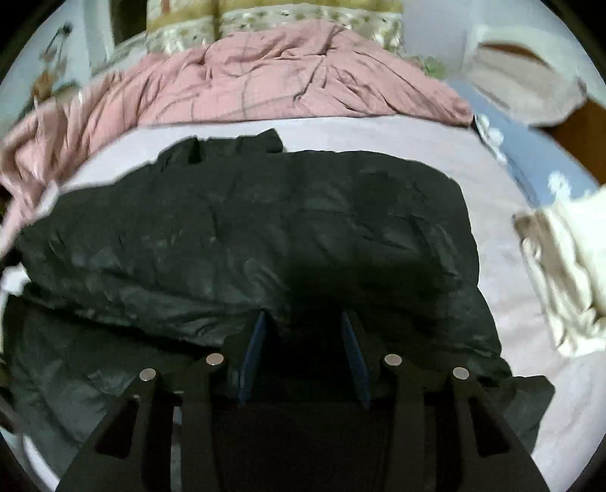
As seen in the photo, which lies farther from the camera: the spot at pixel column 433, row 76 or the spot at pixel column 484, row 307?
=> the spot at pixel column 433, row 76
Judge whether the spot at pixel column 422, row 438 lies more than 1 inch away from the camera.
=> yep
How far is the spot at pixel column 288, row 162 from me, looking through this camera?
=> 7.3 inches
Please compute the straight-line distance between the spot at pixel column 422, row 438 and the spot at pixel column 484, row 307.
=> 5.0 inches
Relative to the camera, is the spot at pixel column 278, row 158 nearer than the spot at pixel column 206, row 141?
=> yep
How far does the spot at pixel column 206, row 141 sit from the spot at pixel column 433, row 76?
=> 43.7 inches
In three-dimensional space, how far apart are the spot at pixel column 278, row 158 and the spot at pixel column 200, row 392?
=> 7.2 inches
